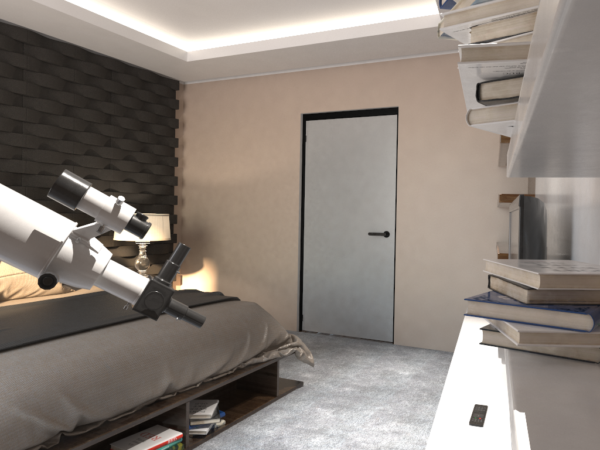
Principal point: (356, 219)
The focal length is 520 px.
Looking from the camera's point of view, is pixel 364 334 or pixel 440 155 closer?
pixel 440 155

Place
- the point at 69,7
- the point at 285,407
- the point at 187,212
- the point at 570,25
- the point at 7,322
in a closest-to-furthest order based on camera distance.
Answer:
the point at 570,25 < the point at 7,322 < the point at 285,407 < the point at 69,7 < the point at 187,212

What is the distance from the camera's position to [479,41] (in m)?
0.71

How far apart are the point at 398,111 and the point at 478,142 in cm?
76

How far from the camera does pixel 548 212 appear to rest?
2.06 m

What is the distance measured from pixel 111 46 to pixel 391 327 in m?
3.39

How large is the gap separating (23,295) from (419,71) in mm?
3330

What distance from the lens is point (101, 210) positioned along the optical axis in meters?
0.73

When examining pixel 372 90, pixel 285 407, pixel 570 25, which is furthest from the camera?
pixel 372 90

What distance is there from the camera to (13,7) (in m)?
3.52

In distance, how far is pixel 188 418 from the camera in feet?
7.95

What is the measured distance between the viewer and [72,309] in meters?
2.57

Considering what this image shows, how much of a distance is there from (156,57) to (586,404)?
481 centimetres

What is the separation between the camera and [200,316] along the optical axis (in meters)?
0.88

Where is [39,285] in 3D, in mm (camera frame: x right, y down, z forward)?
(-448, 92, 727)

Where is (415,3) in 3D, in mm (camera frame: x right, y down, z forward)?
(433, -1577, 3762)

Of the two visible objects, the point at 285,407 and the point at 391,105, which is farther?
the point at 391,105

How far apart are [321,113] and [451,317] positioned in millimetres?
2222

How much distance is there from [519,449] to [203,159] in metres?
5.38

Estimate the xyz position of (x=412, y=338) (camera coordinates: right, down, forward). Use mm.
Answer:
(479, 1031, 4462)

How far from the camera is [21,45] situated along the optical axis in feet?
12.9

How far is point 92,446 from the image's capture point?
2295 millimetres

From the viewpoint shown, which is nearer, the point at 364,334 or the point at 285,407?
the point at 285,407
